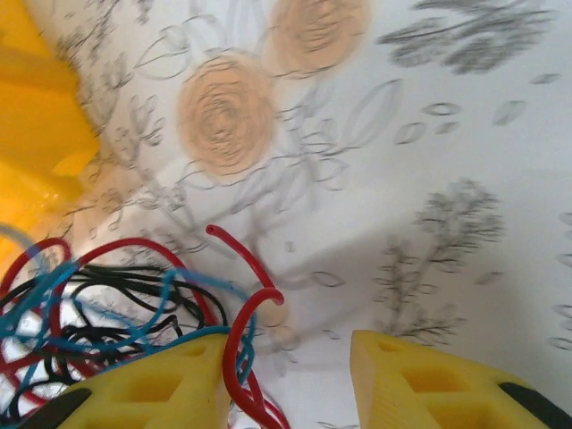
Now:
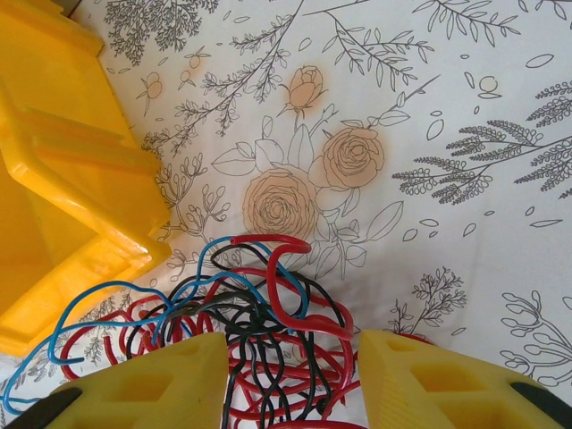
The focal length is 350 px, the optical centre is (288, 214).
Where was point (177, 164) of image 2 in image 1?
[98, 75]
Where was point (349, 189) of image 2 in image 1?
[316, 73]
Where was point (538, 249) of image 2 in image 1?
out of view
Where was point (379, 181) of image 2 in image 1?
[359, 53]
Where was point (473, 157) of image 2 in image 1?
out of view
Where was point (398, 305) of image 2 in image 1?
[394, 244]
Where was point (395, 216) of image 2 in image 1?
[387, 106]
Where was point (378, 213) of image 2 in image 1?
[361, 104]
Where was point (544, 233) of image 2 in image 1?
out of view
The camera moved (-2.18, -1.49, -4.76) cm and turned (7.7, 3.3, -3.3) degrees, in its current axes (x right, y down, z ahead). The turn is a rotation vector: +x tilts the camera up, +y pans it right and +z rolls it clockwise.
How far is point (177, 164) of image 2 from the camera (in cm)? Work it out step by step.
In image 1: (98, 75)
Lens distortion: small
Corrected for the turn = (98, 75) rotated by (-7.7, -3.3, 3.3) degrees = (87, 113)
Shift in x = 87 - 177 = -90 px
Pixels from centre = 87 - 288 = -201 px
Depth = (focal length × move right - pixels from centre × move ahead) / shift = (350 × (-2.18) - (-201) × (-4.76)) / (-90) = (-763 - 956.76) / (-90) = -1719.76 / (-90) = 19.1 cm
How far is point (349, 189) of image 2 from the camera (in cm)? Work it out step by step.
In image 1: (316, 73)
Lens distortion: small
Corrected for the turn = (316, 73) rotated by (-7.7, -3.3, 3.3) degrees = (301, 127)
Shift in y = 127 - 189 = -62 px
Pixels from centre = 127 - 214 = -87 px
Depth = (focal length × move down - pixels from centre × move ahead) / shift = (350 × (-1.49) - (-87) × (-4.76)) / (-62) = (-521.5 - 414.12) / (-62) = -935.62 / (-62) = 15.1 cm
